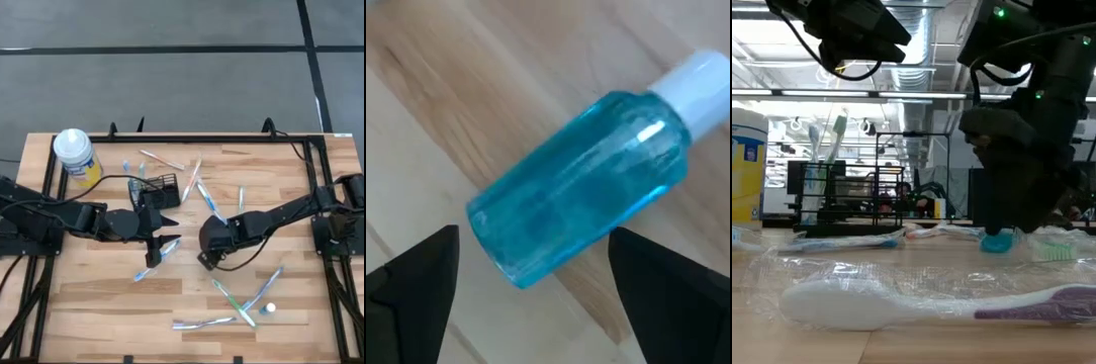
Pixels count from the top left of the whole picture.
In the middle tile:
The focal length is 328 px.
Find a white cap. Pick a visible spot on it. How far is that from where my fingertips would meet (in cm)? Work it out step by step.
Where the fingertips would meet: pixel (536, 240), depth: about 10.9 cm
White cap: pixel (703, 92), depth: about 10.0 cm
Ahead = object depth - fingertip depth = 10.0 - 10.9 = -0.9 cm
Right of the fingertips: about 5.1 cm
Down from the fingertips: about -4.7 cm
Total distance = sqrt(ahead^2 + right^2 + down^2) = sqrt((-0.9)^2 + 5.1^2 + (-4.7)^2) = 7.0 cm
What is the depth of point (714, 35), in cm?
10.7
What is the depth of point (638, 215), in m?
0.115
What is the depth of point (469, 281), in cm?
12.7
